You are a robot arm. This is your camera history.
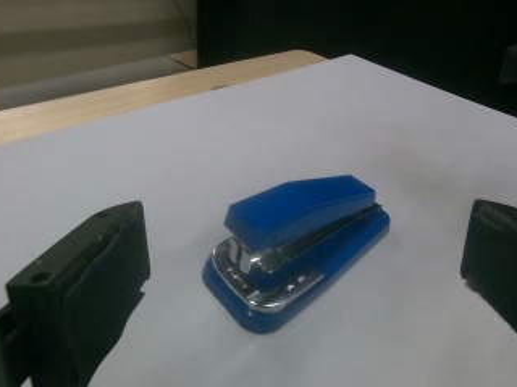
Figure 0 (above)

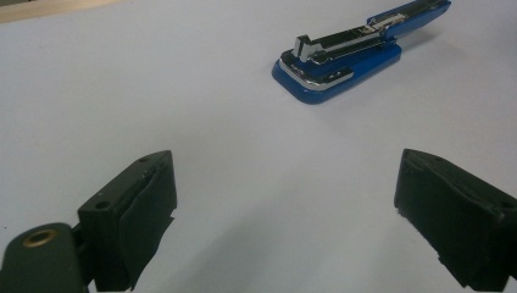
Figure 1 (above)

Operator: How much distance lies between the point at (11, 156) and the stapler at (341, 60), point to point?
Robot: 25.2 cm
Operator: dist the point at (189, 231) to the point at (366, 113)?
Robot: 16.2 cm
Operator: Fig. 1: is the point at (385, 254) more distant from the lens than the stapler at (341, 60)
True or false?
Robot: false
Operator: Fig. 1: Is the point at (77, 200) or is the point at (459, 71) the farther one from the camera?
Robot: the point at (459, 71)
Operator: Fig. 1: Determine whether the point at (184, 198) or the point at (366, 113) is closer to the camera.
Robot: the point at (184, 198)
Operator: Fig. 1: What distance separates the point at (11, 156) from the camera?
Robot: 16.5 cm
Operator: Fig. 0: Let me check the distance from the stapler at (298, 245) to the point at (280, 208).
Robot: 3.4 cm
